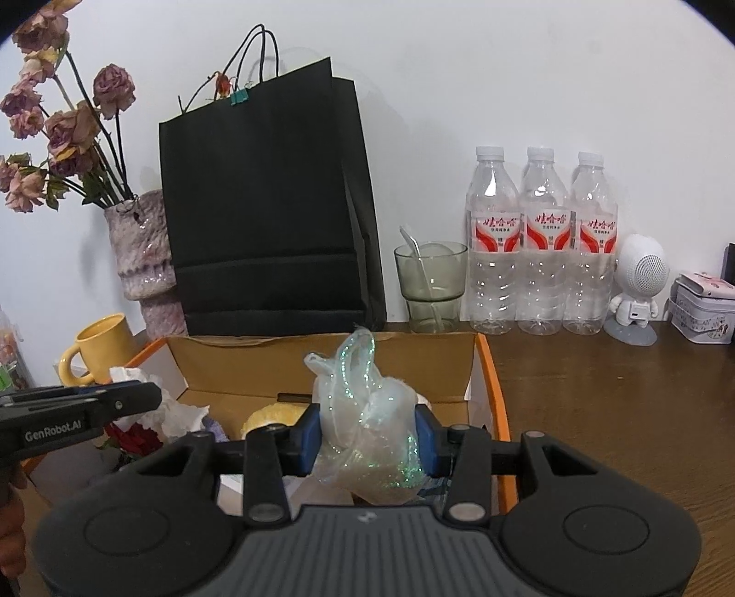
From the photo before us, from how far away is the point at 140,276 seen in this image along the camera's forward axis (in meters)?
0.406

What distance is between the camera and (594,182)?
306mm

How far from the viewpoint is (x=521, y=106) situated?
1.046 feet

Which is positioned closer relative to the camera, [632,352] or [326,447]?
[326,447]

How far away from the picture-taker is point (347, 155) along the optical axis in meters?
0.304

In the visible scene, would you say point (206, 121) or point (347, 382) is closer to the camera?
point (347, 382)

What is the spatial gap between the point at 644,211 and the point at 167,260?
0.670 meters

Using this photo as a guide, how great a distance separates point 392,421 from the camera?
0.402 ft

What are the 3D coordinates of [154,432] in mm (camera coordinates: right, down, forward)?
(-170, 81, 224)

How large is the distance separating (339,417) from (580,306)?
38.4 centimetres

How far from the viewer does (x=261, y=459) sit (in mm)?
75

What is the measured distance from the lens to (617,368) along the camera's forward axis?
30.4cm

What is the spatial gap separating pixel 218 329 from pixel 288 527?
1.344 feet

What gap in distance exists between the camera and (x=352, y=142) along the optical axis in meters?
0.320

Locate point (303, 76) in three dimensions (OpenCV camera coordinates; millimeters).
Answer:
(-64, -248, 262)

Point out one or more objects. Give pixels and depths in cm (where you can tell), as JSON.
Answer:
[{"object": "glass", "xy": [431, 285]}, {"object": "crumpled iridescent plastic bag", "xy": [371, 427], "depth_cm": 12.1}, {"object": "tin", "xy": [702, 307]}]

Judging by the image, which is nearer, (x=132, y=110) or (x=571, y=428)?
(x=571, y=428)

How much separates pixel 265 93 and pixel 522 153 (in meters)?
0.305
